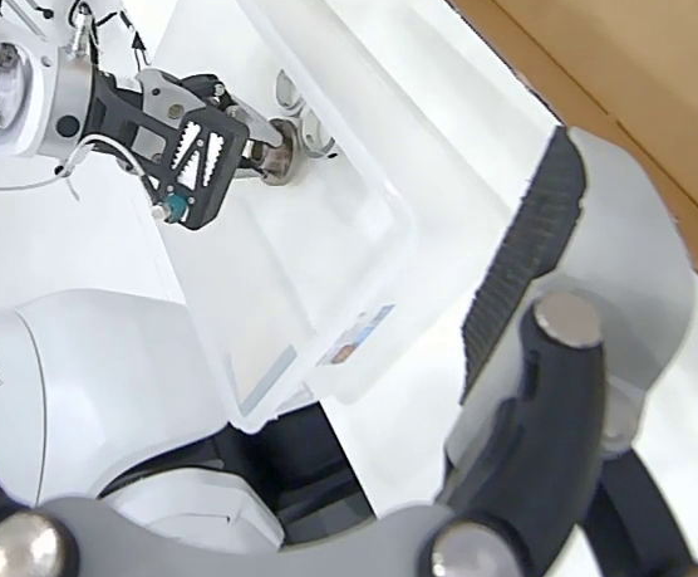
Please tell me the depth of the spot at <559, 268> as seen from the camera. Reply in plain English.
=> Relative to the camera, the spot at <559, 268> sits at a depth of 8.3 cm.
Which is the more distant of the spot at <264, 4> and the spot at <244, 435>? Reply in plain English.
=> Between the spot at <264, 4> and the spot at <244, 435>, the more distant from the lens is the spot at <244, 435>.
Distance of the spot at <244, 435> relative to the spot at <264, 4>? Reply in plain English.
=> From the spot at <264, 4> to the spot at <244, 435> it is 40.9 cm.
